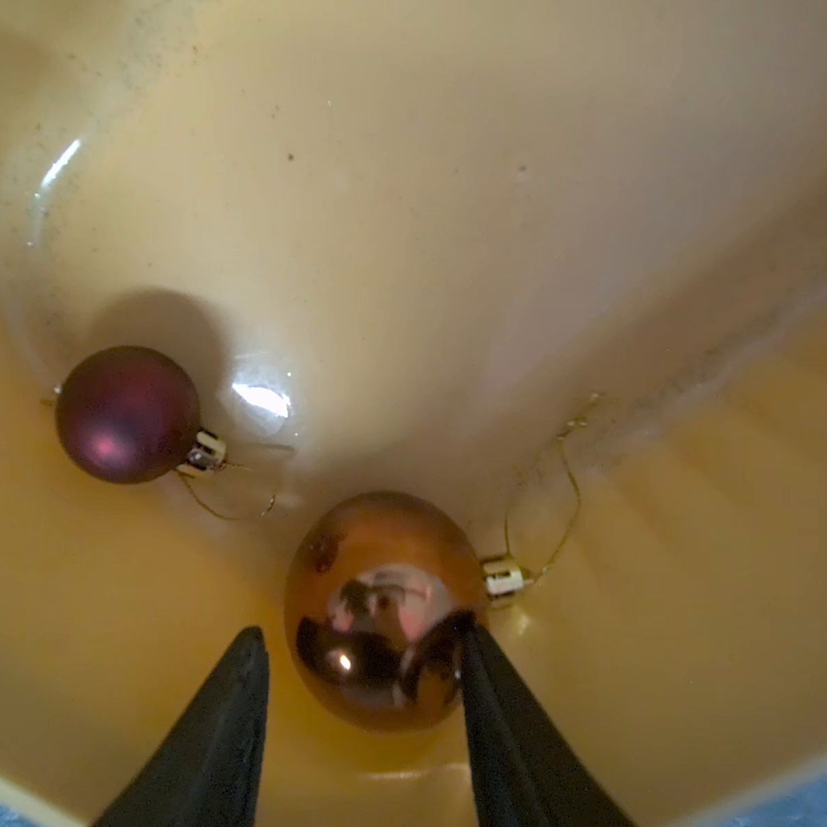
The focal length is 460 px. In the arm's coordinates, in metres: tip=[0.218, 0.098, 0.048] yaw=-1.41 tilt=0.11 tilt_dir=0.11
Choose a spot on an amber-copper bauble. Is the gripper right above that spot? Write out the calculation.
Amber-copper bauble: pixel (385, 584)
Where the gripper would land: (371, 664)
Gap right in the picture ~ 0.003 m
Gap up in the picture ~ 0.016 m
Picture right, in the arm's axes = (cos(yaw), sin(yaw)) = (cos(-1.41), sin(-1.41)) = (0.160, -0.987)
Picture up, in the arm's axes = (-sin(yaw), cos(yaw)) = (0.987, 0.160)
Move = gap right * picture right + gap up * picture up = 0.003 * (0.160, -0.987) + 0.016 * (0.987, 0.160) = (0.016, 0.000) m
Target = tip + move = (0.218, 0.098) + (0.016, 0.000) = (0.234, 0.098) m
Length of the move = sqrt(0.016**2 + 0.000**2) = 0.016 m
Lined up (within 0.02 m)? 0.016 < 0.02, so yes
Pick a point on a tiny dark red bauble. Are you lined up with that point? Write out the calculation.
Tiny dark red bauble: pixel (127, 400)
Where the gripper would land: (371, 664)
Gap right in the picture ~ -0.057 m
Gap up in the picture ~ 0.043 m
Picture right, in the arm's axes = (cos(yaw), sin(yaw)) = (cos(-1.41), sin(-1.41)) = (0.160, -0.987)
Picture up, in the arm's axes = (-sin(yaw), cos(yaw)) = (0.987, 0.160)
Move = gap right * picture right + gap up * picture up = -0.057 * (0.160, -0.987) + 0.043 * (0.987, 0.160) = (0.033, 0.063) m
Target = tip + move = (0.218, 0.098) + (0.033, 0.063) = (0.251, 0.161) m
Length of the move = sqrt(0.033**2 + 0.063**2) = 0.071 m
Lined up (within 0.02 m)? 0.071 >= 0.02, so no
